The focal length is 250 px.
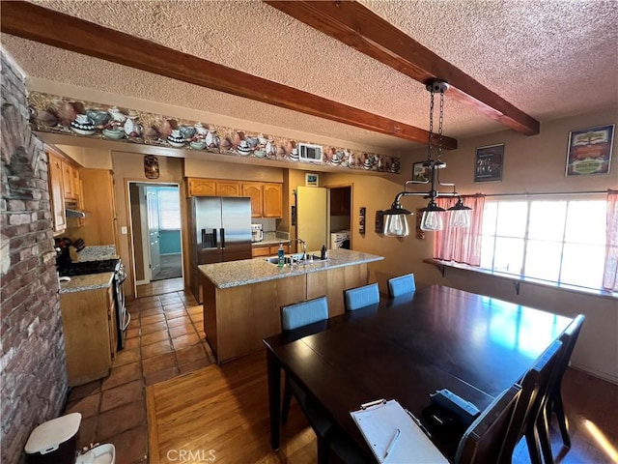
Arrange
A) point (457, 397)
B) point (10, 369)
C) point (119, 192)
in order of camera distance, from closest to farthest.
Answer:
point (457, 397) → point (10, 369) → point (119, 192)

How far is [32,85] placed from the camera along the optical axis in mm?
1749

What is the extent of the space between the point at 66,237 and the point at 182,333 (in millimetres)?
2049

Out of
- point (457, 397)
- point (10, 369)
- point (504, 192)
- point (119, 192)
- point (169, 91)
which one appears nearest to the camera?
point (457, 397)

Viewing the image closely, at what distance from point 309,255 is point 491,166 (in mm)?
2548

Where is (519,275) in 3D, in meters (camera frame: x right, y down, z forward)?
(2.44, 0.50, 2.95)

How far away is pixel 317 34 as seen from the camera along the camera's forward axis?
133 centimetres

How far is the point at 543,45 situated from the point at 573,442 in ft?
8.29

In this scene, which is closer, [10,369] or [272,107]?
[10,369]

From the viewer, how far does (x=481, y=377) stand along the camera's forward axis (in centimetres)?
131

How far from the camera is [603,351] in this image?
2.41 m

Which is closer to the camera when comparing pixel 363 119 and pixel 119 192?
pixel 363 119

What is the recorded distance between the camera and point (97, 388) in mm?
2252

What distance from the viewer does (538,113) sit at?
246 centimetres

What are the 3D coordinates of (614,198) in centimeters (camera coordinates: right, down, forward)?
(273, -30, 227)

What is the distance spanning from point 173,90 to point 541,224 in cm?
388

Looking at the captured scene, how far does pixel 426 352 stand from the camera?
1.54 meters

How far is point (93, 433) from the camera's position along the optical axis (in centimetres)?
181

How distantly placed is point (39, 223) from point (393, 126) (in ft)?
10.2

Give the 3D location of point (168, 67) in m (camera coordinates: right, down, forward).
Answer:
(-0.81, -0.95, 1.47)

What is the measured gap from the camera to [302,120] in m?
2.68

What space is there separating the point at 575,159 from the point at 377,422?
3147 millimetres
